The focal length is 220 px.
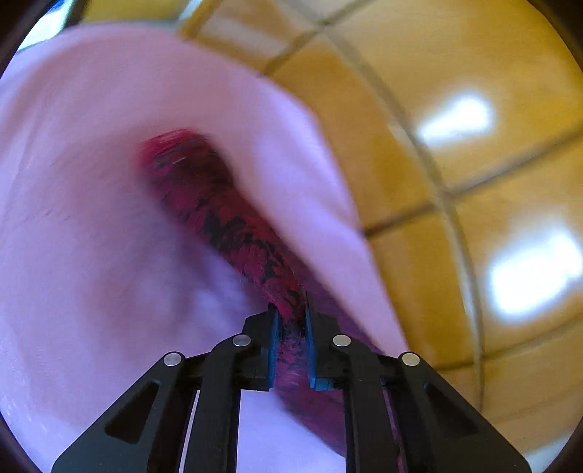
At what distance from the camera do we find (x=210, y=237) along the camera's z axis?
5.38 inches

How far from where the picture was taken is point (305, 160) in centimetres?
32.1

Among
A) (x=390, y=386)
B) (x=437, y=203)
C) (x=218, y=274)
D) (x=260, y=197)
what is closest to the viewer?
(x=390, y=386)

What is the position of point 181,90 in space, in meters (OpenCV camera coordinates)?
(-0.127, -0.179, 0.193)

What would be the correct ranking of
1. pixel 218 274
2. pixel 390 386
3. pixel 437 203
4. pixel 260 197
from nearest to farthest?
pixel 390 386 < pixel 218 274 < pixel 260 197 < pixel 437 203

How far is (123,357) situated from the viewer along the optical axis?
0.096 m

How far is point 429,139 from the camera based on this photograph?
0.948 feet

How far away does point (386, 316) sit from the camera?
1.159ft

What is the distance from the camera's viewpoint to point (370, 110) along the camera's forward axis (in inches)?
12.93

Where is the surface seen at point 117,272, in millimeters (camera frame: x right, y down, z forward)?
(-112, 19, 112)

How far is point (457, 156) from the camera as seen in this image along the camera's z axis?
0.882ft

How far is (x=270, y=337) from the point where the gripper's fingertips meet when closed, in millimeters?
50

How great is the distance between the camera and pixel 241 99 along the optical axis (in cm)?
26.8

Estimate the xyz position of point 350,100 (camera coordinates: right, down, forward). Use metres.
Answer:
(0.110, -0.262, 0.340)

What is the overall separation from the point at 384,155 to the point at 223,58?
33.6 centimetres

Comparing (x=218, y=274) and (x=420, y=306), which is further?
(x=420, y=306)

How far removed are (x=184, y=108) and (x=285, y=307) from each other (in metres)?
0.226

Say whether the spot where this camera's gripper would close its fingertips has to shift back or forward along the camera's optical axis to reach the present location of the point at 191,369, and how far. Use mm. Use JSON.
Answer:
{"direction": "back", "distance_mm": 66}

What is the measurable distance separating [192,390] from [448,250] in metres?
0.417

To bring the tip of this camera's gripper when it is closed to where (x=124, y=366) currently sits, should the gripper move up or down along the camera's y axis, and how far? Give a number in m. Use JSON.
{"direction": "down", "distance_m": 0.041}

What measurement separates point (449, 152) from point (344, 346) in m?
0.365

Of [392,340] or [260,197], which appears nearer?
[260,197]

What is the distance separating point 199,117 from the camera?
0.664 ft

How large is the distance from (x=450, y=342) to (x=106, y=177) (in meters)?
0.616

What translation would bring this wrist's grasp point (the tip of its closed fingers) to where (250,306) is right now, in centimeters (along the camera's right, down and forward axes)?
(-3.1, 1.5, 4.2)

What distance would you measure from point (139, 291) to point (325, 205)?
262 millimetres

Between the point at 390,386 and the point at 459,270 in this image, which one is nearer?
the point at 390,386
